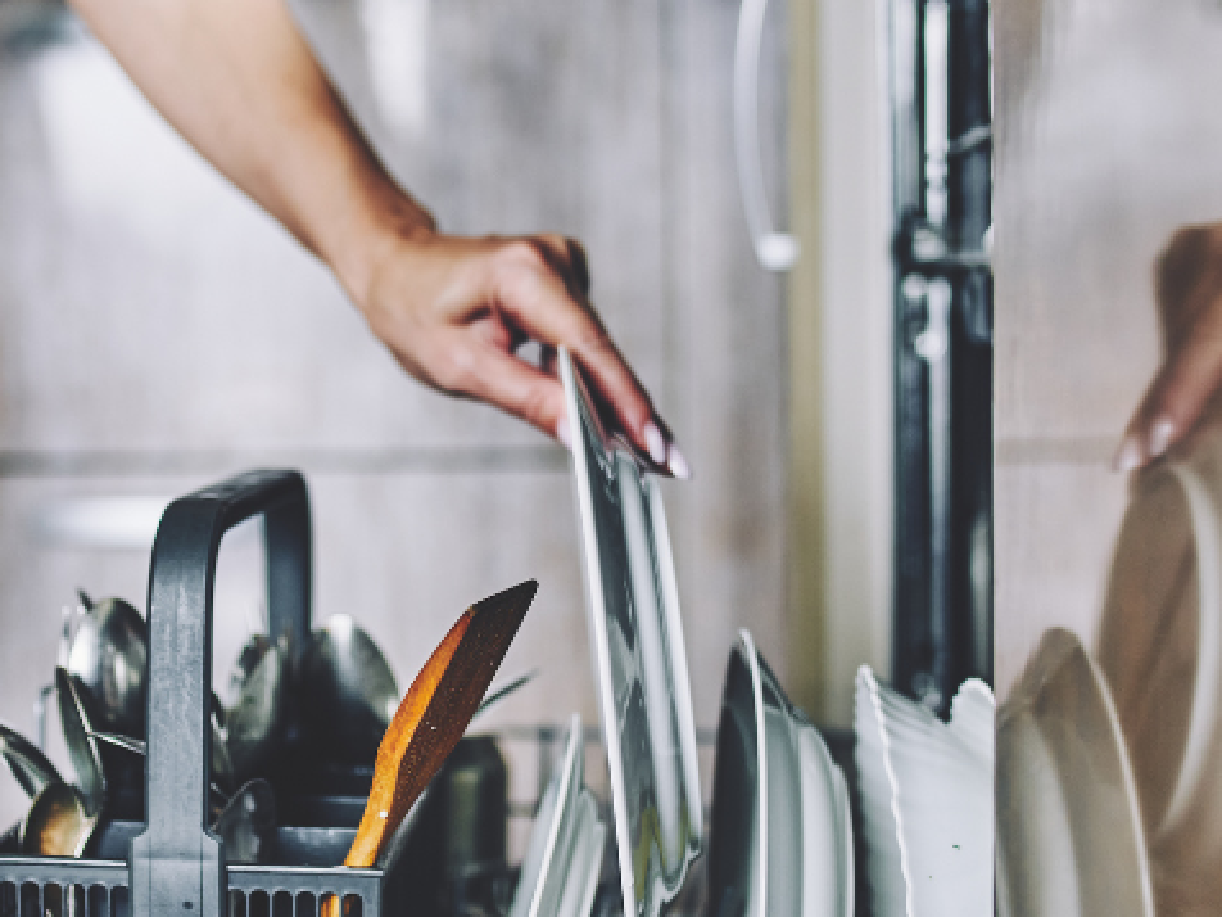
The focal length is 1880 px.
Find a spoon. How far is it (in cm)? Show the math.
Location: (80, 741)
Opposite edges: (62, 669), (96, 812)
Apparent span = sqrt((96 - 62)^2 + (812 - 669)^2) = 147 px
Actual span ≈ 4.9 cm
Distance from the camera = focal length * actual span / apparent span = 1880 * 4.9 / 147 = 62.7 cm
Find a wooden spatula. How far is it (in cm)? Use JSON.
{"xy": [419, 751], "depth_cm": 60.0}
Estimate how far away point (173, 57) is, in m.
0.88
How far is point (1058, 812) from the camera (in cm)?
51.4
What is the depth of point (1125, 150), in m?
0.46
